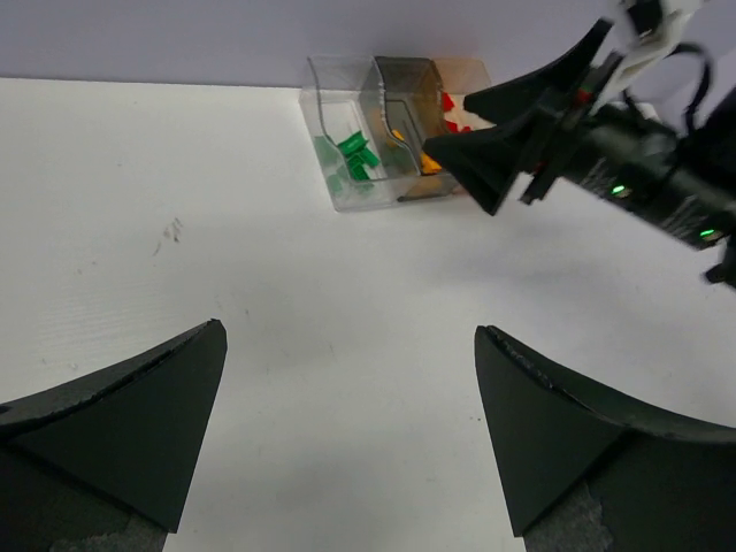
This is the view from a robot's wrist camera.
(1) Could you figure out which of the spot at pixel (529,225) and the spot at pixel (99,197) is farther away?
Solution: Of the spot at pixel (529,225) and the spot at pixel (99,197), the more distant from the viewpoint is the spot at pixel (529,225).
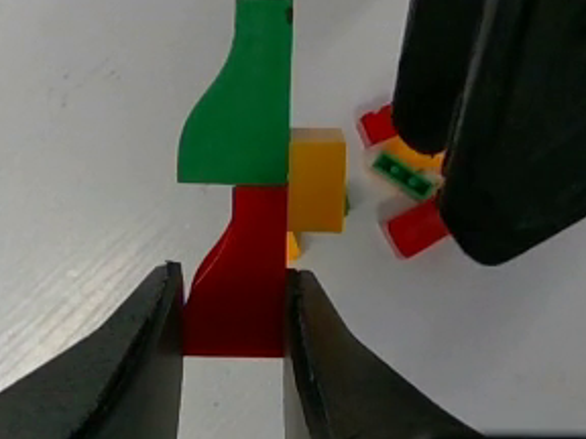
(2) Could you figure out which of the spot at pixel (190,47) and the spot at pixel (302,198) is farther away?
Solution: Of the spot at pixel (190,47) and the spot at pixel (302,198), the more distant from the viewpoint is the spot at pixel (190,47).
